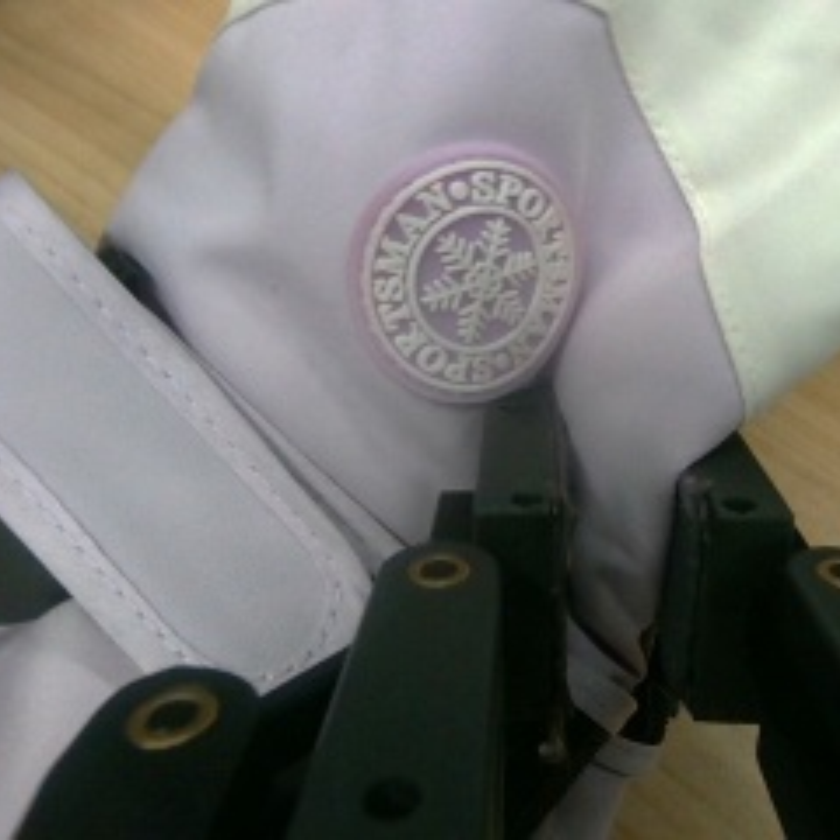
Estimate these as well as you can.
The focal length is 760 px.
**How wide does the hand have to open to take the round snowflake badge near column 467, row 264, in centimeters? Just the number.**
2.4

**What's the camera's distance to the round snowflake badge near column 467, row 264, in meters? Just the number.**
0.083

